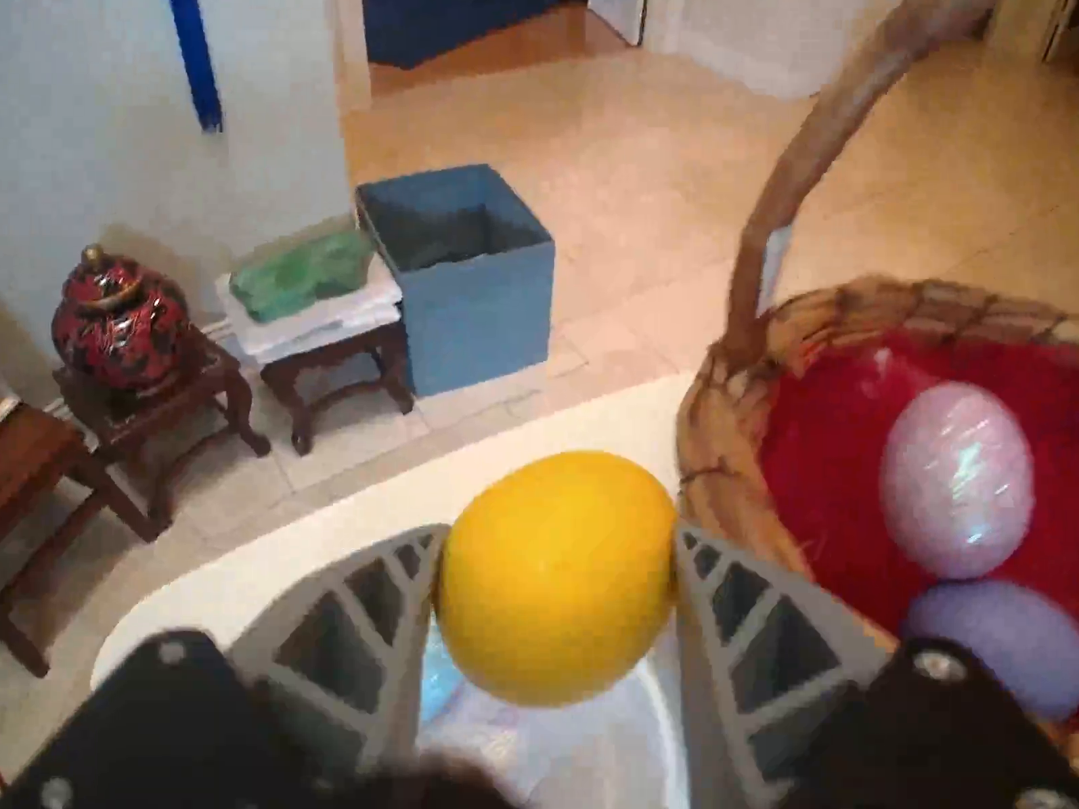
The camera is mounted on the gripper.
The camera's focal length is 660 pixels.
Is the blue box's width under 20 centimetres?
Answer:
No.
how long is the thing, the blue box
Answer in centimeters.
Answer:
My estimate is 51.9 centimetres.
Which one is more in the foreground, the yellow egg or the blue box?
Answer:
Going with the yellow egg.
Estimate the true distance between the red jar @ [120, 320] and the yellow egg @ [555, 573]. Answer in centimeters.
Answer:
Somewhere around 107.3 centimetres.
